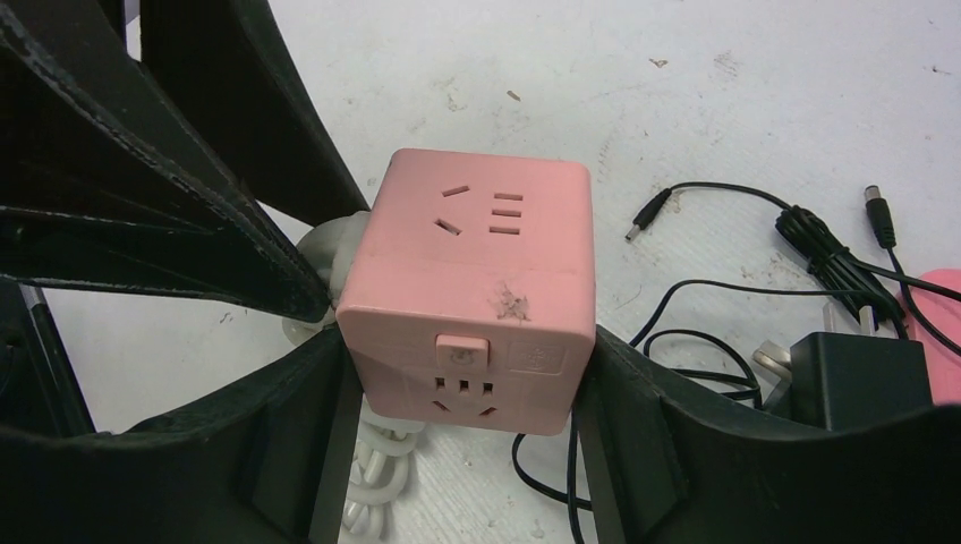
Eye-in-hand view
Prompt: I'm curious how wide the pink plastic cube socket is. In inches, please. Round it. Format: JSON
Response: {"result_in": 2}

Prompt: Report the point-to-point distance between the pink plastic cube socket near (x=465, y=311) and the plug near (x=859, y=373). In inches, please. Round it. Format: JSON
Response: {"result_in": 6}

